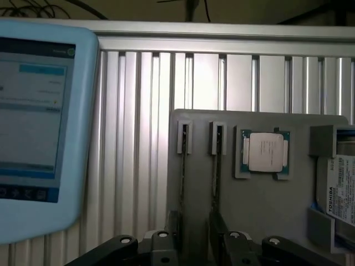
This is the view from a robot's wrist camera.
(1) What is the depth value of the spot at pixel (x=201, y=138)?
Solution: Looks like 9.8 inches.
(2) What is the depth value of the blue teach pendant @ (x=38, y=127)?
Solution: Looks like 8.8 inches.
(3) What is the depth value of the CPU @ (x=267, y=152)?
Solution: Looks like 9.3 inches.
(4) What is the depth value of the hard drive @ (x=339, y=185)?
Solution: Looks like 8.2 inches.
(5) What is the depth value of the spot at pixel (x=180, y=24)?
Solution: Looks like 10.2 inches.
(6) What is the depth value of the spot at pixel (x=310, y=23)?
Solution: Looks like 43.3 inches.
